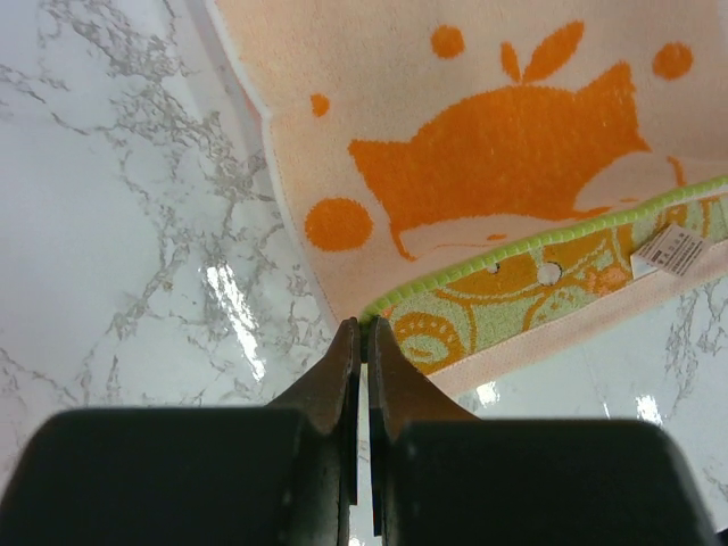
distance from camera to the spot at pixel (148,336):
9.0 inches.
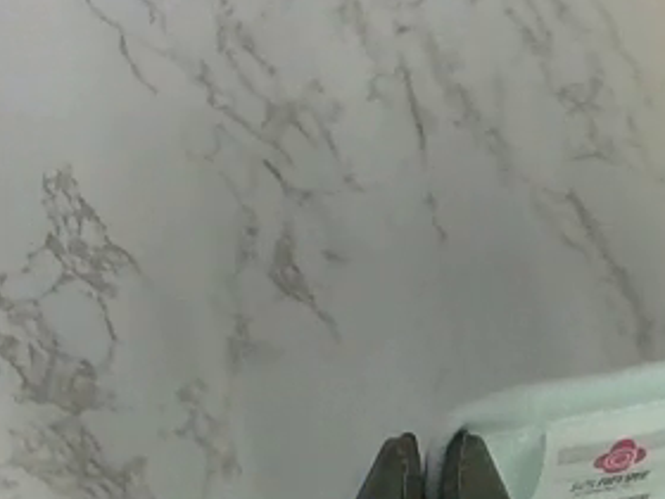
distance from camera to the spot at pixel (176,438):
14.6 inches.
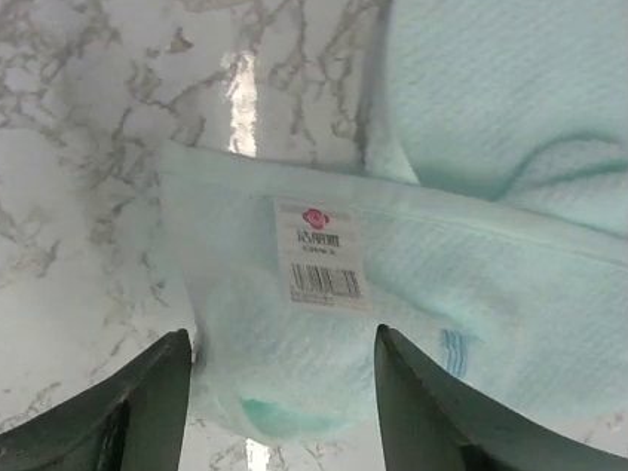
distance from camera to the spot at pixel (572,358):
10.0 inches.
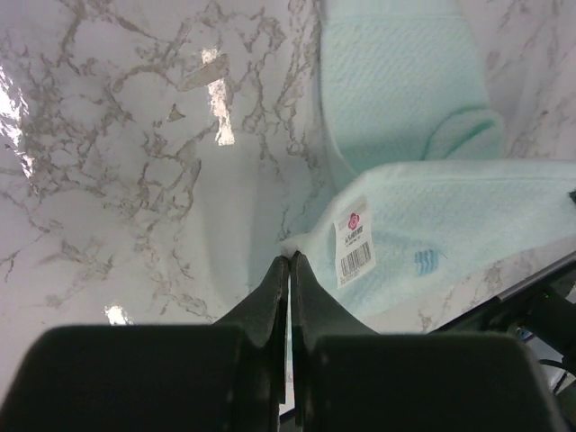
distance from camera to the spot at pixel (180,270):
7.7 inches.
